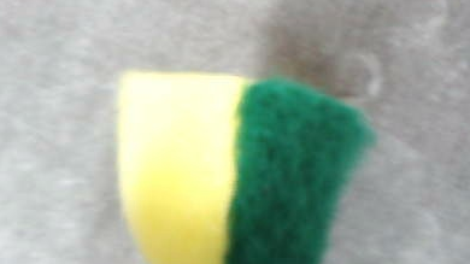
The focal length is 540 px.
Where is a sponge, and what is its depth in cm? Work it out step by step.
Location: (236, 164)
Opposite edges: (122, 193), (318, 263)
Apparent size = √((318 - 122)² + (263 - 193)²) = 208 px
Actual size ≈ 4.1 cm
Distance from the camera = focal length · actual size / apparent size = 540 · 4.1 / 208 = 10.6 cm
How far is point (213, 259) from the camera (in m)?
0.10
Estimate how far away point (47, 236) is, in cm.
14.8
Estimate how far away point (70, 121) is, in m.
0.14
